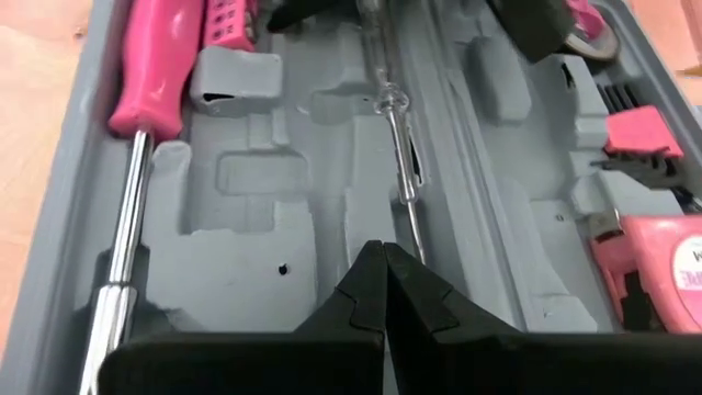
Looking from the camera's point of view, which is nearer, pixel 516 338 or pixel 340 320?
pixel 516 338

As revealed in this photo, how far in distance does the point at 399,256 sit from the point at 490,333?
39 mm

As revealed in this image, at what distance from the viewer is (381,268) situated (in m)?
0.087

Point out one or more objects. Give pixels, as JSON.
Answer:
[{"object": "pink tape measure", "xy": [658, 282]}, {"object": "clear-handled screwdriver", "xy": [392, 121]}, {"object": "pink-handled screwdriver", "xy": [148, 131]}]

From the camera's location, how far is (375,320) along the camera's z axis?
0.203ft

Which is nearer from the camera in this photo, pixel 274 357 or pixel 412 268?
pixel 274 357

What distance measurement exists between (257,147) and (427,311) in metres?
0.097

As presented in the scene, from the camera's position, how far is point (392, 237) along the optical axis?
0.404 feet

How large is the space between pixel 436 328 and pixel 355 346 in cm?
3.1

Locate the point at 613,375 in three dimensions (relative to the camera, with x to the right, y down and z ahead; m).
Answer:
(0.027, 0.018, 0.036)

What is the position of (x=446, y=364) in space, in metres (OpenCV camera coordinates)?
(0.015, 0.026, 0.056)

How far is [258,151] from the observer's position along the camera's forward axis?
0.137m

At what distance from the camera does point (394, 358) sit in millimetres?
89

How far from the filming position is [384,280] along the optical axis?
0.080m

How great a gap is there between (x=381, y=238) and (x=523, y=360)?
8.7cm

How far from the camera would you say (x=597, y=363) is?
0.035 m

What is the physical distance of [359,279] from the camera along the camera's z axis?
79 millimetres
